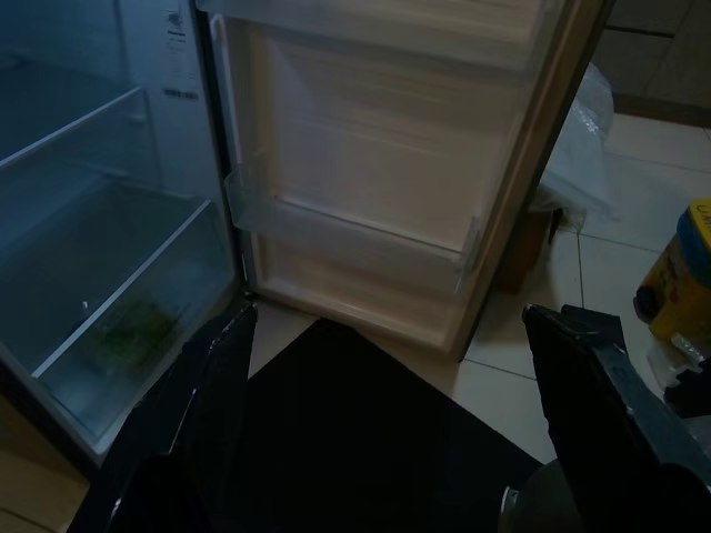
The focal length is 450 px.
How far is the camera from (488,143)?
62.2 centimetres

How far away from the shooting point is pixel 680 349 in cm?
100.9

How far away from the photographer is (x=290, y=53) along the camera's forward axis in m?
0.641

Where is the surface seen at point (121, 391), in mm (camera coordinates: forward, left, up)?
(771, 420, -227)

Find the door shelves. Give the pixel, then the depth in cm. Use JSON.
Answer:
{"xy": [357, 239], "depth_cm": 78.4}

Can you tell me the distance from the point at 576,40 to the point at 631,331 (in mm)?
882

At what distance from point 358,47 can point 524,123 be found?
0.804ft

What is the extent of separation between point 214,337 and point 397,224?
2.248 feet

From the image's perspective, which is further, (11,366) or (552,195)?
(552,195)

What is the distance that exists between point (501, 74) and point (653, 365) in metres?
0.851

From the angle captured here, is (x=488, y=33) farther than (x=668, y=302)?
No

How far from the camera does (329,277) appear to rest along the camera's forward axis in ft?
3.069

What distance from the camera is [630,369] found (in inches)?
3.09

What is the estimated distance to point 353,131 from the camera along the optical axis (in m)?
0.687

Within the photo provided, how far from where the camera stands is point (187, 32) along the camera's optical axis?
0.654 m

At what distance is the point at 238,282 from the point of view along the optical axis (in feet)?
3.415

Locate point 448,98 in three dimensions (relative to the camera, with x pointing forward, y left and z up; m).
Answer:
(0.600, -0.123, 0.226)
